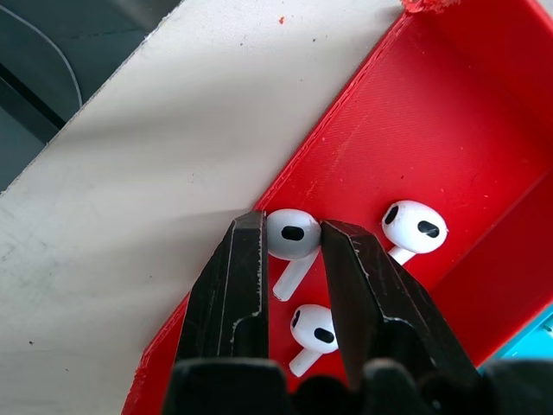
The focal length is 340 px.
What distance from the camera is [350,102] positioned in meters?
0.096

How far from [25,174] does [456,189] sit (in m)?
0.130

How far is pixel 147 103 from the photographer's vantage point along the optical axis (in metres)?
0.092

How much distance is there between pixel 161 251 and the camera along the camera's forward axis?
0.106 meters

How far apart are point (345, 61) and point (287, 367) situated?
0.107 metres

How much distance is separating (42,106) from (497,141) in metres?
0.834

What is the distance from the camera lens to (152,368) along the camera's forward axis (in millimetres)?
118

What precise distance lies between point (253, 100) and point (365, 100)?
31 millimetres

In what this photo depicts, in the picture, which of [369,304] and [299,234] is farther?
[299,234]

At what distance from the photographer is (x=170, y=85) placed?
9.1 cm

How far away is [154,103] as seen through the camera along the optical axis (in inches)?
3.62

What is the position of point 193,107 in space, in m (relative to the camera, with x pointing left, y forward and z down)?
(0.021, 0.093, -0.027)

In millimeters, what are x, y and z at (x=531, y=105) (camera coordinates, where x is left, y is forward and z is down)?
(-70, 92, -27)

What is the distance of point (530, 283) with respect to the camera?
0.324 feet

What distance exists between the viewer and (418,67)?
94mm

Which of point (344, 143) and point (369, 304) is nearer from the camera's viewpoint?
point (369, 304)

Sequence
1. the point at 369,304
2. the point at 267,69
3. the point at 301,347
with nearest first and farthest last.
1. the point at 369,304
2. the point at 267,69
3. the point at 301,347

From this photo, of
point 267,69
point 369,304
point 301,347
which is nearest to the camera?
point 369,304

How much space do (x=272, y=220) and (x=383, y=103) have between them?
0.046 meters

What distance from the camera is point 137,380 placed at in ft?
0.391

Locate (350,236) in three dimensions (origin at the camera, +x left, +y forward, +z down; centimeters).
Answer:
(-1.9, 8.4, 0.7)
